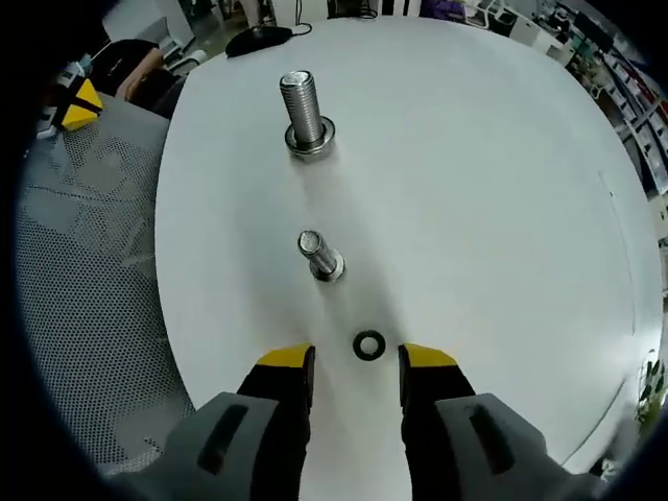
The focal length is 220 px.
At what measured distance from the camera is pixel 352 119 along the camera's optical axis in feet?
0.522

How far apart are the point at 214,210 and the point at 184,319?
8.7cm

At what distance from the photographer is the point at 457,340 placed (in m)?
0.120

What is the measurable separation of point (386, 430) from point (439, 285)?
0.342 ft

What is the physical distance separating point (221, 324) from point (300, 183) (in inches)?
4.40

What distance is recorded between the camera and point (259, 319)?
12.7cm

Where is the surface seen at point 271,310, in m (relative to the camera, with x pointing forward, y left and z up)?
(0.128, 0.047, -0.037)

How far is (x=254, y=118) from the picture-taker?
0.543 feet

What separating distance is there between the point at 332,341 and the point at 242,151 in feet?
0.527

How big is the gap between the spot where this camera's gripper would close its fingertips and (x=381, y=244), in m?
0.060

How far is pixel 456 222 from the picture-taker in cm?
13.7

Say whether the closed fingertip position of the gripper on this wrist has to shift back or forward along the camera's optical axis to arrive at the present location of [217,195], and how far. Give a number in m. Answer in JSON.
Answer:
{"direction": "forward", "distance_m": 0.020}

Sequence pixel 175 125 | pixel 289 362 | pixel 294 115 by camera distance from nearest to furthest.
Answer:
pixel 289 362 → pixel 294 115 → pixel 175 125

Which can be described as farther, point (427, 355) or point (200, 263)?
point (200, 263)

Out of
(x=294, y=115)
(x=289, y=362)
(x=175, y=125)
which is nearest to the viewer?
(x=289, y=362)

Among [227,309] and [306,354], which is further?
[227,309]

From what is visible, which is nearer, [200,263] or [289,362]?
[289,362]

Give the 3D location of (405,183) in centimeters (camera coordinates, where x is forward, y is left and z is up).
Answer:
(14.4, -4.0, 4.6)

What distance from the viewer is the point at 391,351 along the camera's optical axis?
121mm

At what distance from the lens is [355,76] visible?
17.5 centimetres

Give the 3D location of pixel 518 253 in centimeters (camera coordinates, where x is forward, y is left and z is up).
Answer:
(13.1, -13.0, -0.2)

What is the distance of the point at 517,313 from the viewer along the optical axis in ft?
0.397

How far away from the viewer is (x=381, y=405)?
0.113 m

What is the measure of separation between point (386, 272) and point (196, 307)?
135mm

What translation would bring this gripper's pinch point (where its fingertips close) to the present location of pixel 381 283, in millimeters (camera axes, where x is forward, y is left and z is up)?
(2, -9, 36)

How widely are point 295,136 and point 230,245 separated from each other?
88 millimetres

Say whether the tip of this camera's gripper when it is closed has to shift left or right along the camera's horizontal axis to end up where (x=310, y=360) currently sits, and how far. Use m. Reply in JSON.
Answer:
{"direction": "left", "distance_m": 0.030}
